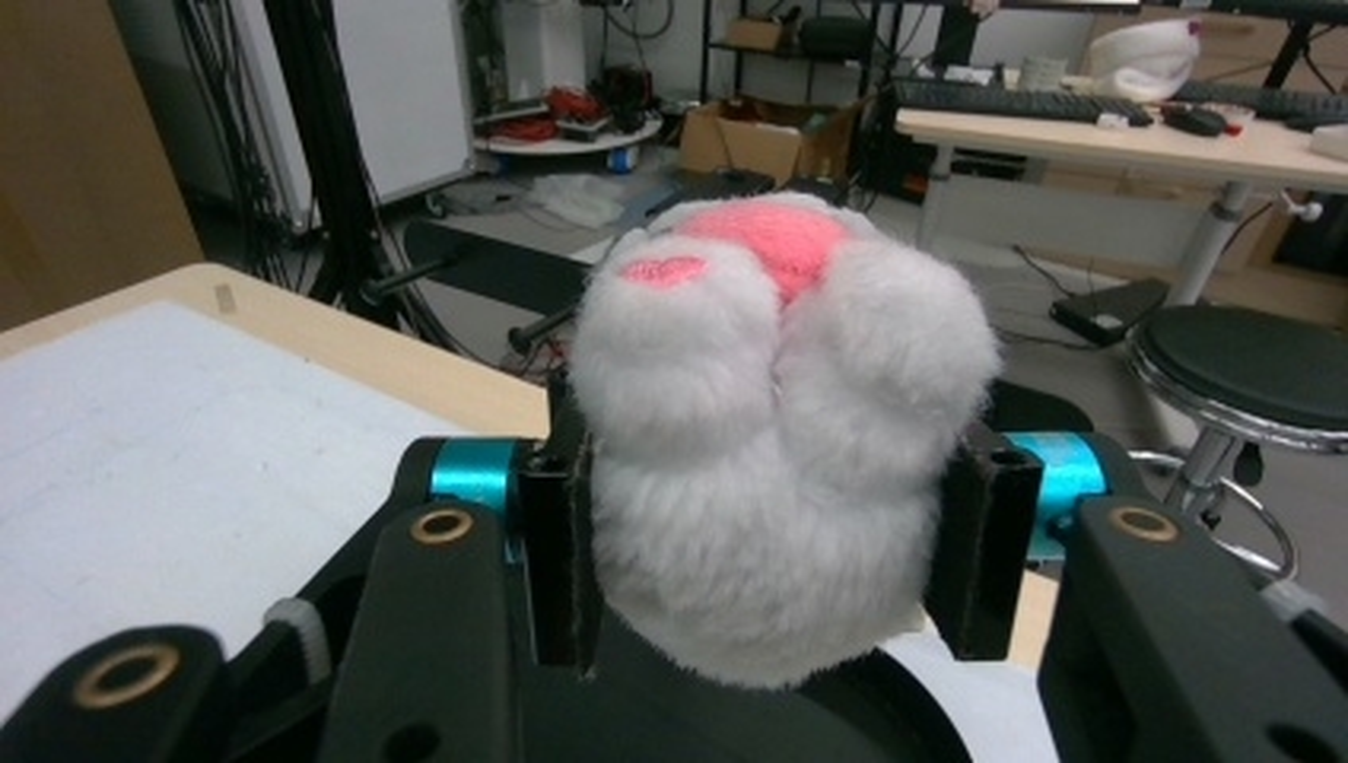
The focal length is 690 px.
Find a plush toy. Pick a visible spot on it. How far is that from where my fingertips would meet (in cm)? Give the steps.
Where the fingertips would meet: at (728, 421), depth: about 11.2 cm
Plush toy: at (783, 351), depth: about 8.4 cm
Ahead = object depth - fingertip depth = 8.4 - 11.2 = -2.8 cm
Right of the fingertips: about 0.5 cm
Down from the fingertips: about -1.0 cm
Distance = sqrt(ahead^2 + right^2 + down^2) = sqrt((-2.8)^2 + 0.5^2 + (-1.0)^2) = 3.0 cm
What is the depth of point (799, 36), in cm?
284.7
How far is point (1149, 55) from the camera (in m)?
1.33
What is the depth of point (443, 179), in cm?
253.2
